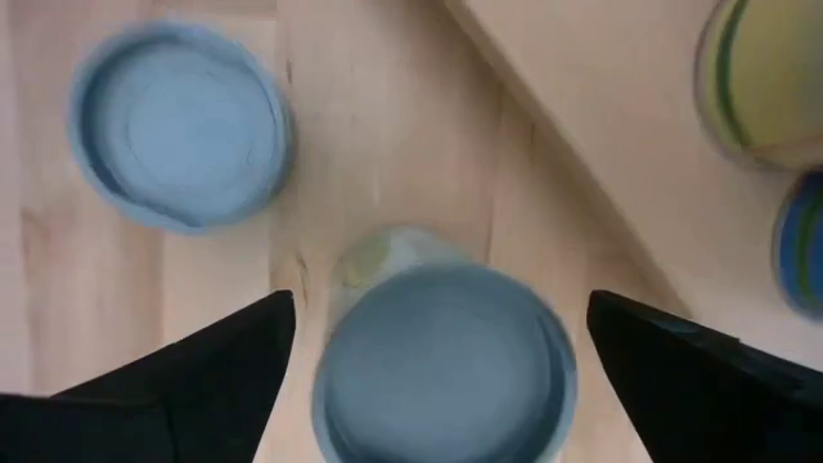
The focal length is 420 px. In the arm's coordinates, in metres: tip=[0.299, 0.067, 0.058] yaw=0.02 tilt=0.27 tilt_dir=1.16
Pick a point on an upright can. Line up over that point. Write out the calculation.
Upright can: pixel (441, 364)
Spot straight below the gripper: (449, 304)
Gap right in the picture ≈ -0.003 m
Gap up in the picture ≈ -0.012 m
Picture right, in the arm's axes = (cos(yaw), sin(yaw)) = (cos(0.02), sin(0.02)) = (1.000, 0.020)
Picture up, in the arm's axes = (-sin(yaw), cos(yaw)) = (-0.020, 1.000)
Move = gap right · picture right + gap up · picture up = -0.003 · (1.000, 0.020) + (-0.012) · (-0.020, 1.000) = (-0.003, -0.012) m
New position = tip + move = (0.299, 0.067) + (-0.003, -0.012) = (0.296, 0.055) m
Length of the move = √((-0.003)² + (-0.012)²) = 0.012 m
Lined up to begin with (within 0.02 m)? 0.012 < 0.02, so yes
